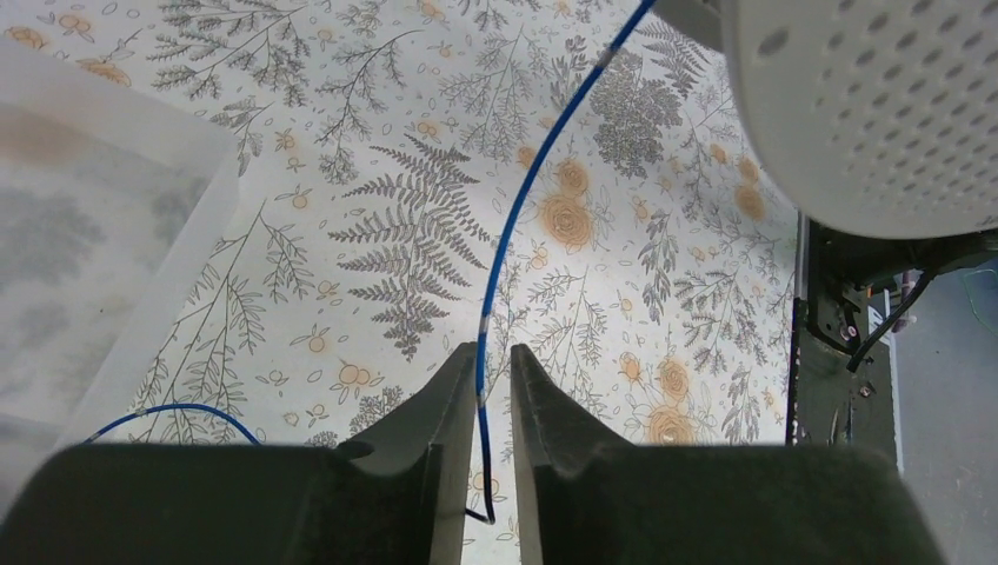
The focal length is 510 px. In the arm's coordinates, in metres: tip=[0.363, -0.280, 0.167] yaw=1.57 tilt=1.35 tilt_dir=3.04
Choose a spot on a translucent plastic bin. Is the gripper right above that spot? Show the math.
Translucent plastic bin: at (119, 188)
Spot straight below the gripper: (494, 351)
Offset right in the image ≈ -0.156 m
Offset up in the image ≈ 0.116 m
Image right, in the arm's axes = (cos(yaw), sin(yaw)) = (cos(1.57), sin(1.57)) = (0.001, 1.000)
Image up, in the arm's axes = (-sin(yaw), cos(yaw)) = (-1.000, 0.001)
Move = offset right × image right + offset up × image up = -0.156 × (0.001, 1.000) + 0.116 × (-1.000, 0.001) = (-0.116, -0.156) m
Target = tip + move = (0.363, -0.280) + (-0.116, -0.156) = (0.247, -0.436) m
Length of the move = √((-0.116)² + (-0.156)²) = 0.194 m
Lined up (within 0.02 m)? 0.194 ≥ 0.02, so no
